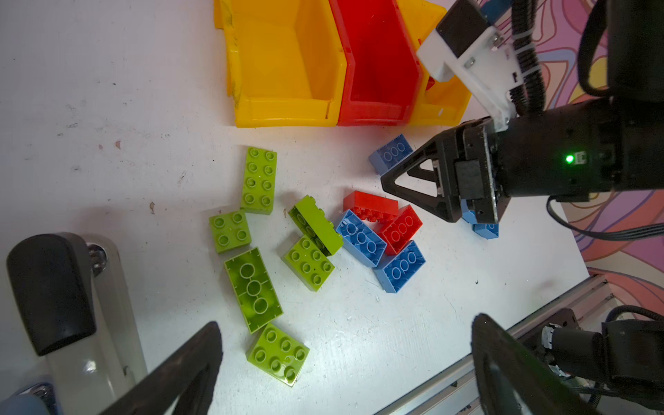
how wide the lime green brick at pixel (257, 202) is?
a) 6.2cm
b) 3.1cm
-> b
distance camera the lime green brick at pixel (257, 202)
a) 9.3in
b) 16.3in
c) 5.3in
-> a
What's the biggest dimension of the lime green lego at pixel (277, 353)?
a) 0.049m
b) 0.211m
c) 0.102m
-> a
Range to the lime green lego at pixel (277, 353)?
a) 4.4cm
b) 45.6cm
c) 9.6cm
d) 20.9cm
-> d
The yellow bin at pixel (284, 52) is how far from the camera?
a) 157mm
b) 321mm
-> b
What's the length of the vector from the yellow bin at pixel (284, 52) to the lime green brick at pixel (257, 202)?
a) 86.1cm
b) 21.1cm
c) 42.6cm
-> b
